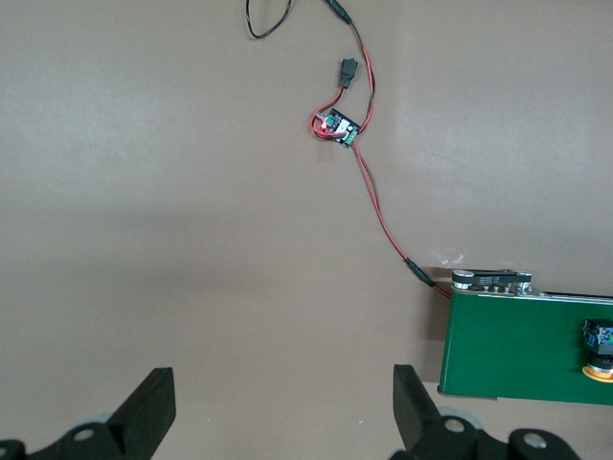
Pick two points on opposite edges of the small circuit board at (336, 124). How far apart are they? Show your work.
Real size ≈ 4.8 cm
Opposite edges: (326, 118), (354, 137)
Size in pixels = √((354 − 326)² + (137 − 118)²) = 34 px
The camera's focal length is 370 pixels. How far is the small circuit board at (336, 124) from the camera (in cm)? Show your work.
Distance from the camera = focal length × real size ÷ size in pixels = 370 × 4.8 ÷ 34 = 52.2 cm
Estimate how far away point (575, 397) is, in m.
0.52
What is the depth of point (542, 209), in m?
0.55
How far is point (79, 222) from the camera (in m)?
0.56
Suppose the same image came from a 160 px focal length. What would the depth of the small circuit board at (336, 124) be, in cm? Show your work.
Distance from the camera = focal length × real size ÷ size in pixels = 160 × 4.8 ÷ 34 = 22.6 cm
